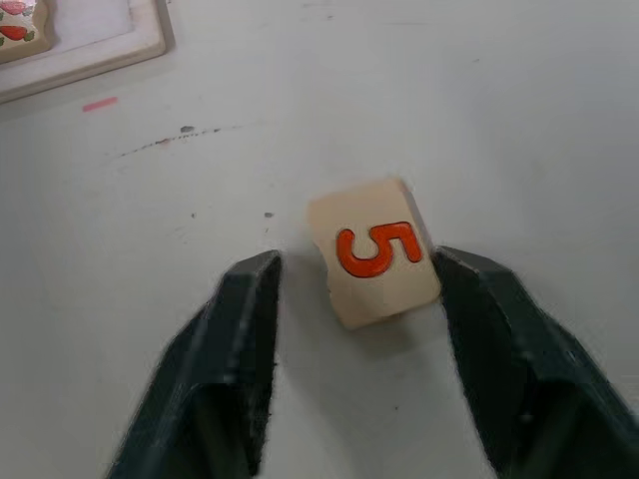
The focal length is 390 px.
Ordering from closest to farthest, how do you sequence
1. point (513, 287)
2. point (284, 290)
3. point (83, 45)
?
point (513, 287)
point (284, 290)
point (83, 45)

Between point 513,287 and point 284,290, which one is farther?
point 284,290

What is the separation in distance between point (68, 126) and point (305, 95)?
0.247ft

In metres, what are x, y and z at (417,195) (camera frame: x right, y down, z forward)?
(0.027, -0.011, 0.104)

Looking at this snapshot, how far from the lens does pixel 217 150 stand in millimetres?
115

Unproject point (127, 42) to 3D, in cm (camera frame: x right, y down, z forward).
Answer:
(-6.3, -6.5, 12.8)

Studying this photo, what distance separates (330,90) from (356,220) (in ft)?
0.141

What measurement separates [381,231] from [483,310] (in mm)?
33

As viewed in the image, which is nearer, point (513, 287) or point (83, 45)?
point (513, 287)

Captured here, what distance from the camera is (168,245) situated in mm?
106

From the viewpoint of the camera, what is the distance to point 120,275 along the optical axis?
104 mm

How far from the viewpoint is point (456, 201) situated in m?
0.103

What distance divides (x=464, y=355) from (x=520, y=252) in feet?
0.097

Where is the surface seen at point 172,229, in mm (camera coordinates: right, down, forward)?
(-40, -2, 108)

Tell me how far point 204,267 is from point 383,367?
53 millimetres

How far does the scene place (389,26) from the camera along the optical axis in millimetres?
123

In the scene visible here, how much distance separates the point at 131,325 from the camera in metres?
0.099

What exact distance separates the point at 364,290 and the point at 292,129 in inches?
2.06

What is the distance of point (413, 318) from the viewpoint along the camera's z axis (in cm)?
9.5

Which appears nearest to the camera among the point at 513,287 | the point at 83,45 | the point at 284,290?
the point at 513,287

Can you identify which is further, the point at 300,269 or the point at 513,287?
the point at 300,269

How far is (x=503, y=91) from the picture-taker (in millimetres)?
113

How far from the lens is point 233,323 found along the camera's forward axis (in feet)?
0.227
